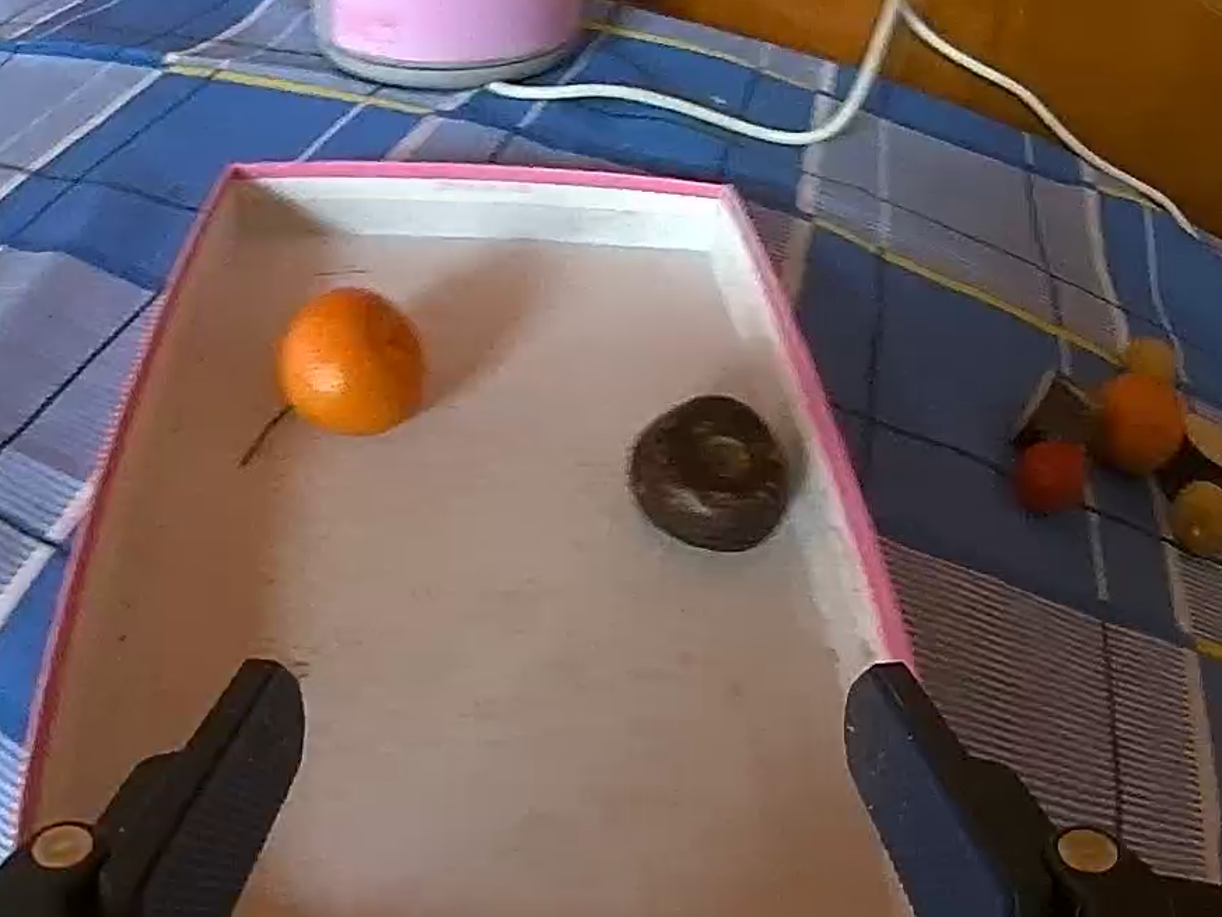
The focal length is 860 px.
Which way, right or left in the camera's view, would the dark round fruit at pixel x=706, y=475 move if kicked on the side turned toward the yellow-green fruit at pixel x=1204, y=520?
Left.
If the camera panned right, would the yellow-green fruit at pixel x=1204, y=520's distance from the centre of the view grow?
No.
